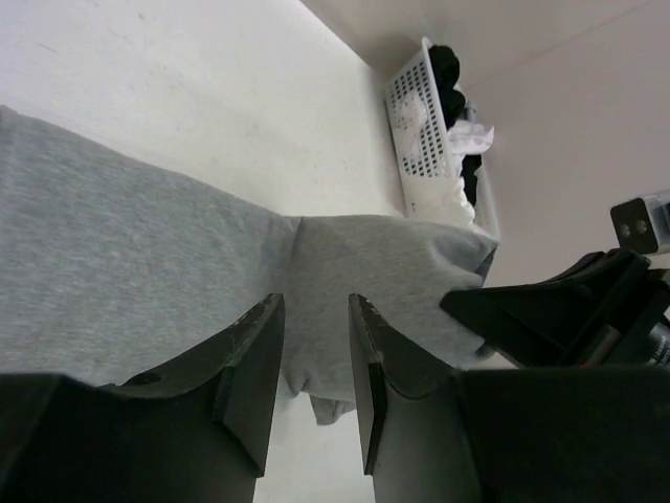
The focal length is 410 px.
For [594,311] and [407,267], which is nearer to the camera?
[594,311]

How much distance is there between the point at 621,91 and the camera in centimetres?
71.2

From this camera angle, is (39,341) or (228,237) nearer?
(39,341)

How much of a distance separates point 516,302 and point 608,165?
60.9cm

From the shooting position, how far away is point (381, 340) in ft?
0.316

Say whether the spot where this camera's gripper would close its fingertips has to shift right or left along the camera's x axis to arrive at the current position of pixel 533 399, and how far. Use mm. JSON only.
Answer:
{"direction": "right", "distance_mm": 21}

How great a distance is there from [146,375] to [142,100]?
1.004 feet

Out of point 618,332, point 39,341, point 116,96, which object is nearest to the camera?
point 39,341

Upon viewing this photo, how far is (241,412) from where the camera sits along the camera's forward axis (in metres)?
0.087

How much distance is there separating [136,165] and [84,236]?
6.8 centimetres

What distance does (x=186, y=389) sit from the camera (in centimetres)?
6.3

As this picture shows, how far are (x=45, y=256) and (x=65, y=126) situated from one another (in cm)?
9.5

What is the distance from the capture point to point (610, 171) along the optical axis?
2.328 ft

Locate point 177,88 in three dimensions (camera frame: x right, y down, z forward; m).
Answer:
(-0.130, -0.146, 0.352)

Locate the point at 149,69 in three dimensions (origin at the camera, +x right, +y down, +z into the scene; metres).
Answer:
(-0.146, -0.154, 0.332)

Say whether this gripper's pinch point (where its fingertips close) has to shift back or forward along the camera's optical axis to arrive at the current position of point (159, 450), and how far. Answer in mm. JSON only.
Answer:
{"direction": "back", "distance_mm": 95}

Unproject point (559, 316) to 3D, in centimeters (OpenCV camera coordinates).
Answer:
(15.1, 3.9, 26.3)

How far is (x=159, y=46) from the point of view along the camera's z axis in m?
0.347

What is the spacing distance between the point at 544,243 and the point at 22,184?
79.0cm

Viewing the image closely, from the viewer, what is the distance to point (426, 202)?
661 millimetres

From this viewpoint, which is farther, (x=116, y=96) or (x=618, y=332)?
(x=116, y=96)

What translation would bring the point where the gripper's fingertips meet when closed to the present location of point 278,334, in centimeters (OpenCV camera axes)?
(-1.2, 1.1, -0.4)

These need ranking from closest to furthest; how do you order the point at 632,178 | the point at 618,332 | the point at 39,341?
the point at 39,341
the point at 618,332
the point at 632,178

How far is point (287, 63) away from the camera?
510 millimetres

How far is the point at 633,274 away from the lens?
0.251m

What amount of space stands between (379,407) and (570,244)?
0.798m

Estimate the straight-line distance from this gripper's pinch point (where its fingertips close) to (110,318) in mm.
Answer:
156
